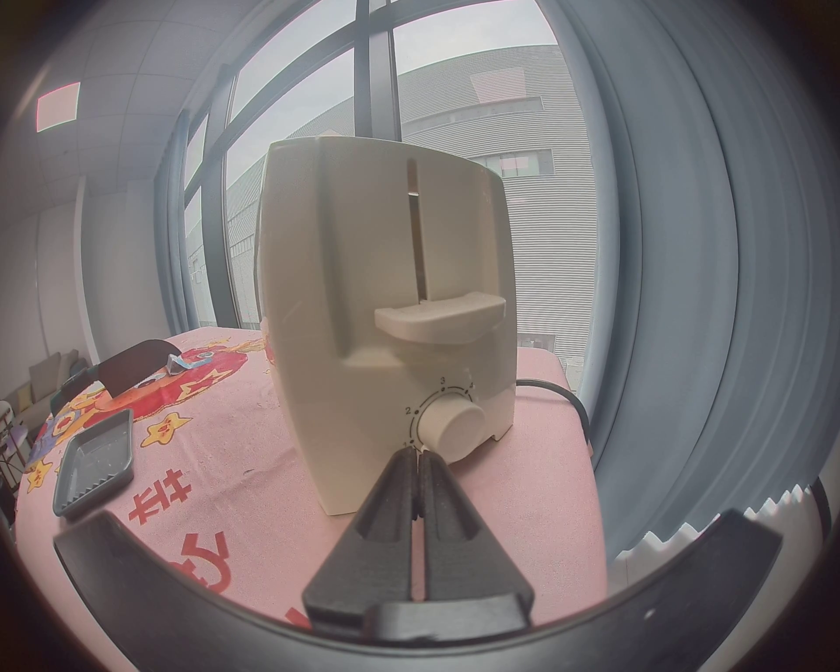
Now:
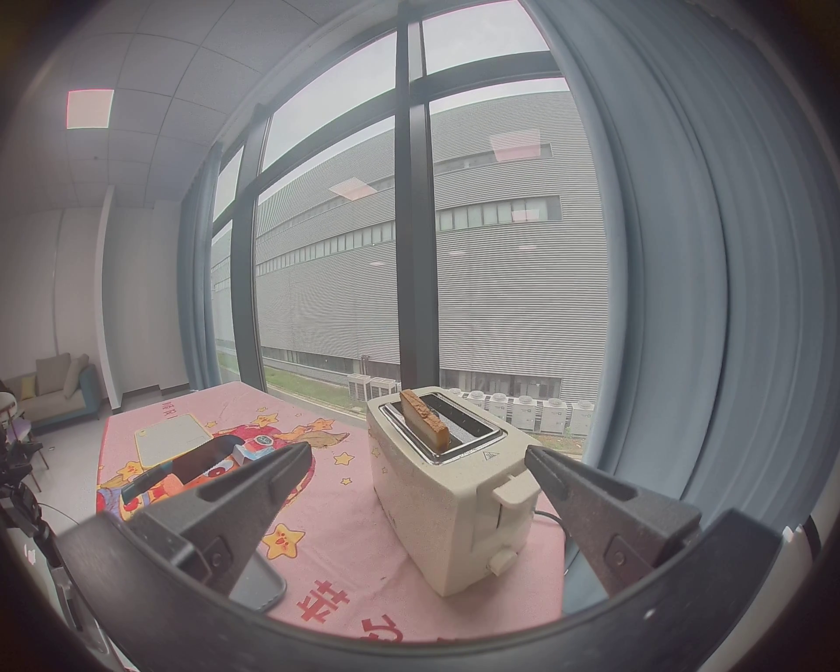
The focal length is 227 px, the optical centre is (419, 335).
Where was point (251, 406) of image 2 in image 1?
[209, 337]
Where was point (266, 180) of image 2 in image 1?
[232, 134]
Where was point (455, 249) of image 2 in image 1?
hidden
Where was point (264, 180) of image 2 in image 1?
[230, 135]
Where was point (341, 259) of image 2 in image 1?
hidden
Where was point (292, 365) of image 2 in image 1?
hidden
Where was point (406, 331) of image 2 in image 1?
hidden
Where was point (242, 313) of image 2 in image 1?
[217, 272]
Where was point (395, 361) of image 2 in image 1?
hidden
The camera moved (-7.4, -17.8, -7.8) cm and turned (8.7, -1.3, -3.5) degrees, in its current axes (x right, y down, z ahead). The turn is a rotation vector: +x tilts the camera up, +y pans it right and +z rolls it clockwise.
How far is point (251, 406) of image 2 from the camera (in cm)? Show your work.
Same point in image 1: (209, 337)
Lens distortion: too large to triangulate
Depth ≈ 61.9 cm
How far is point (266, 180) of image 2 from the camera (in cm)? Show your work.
Same point in image 1: (232, 134)
Lens distortion: too large to triangulate
Depth ≈ 122.1 cm
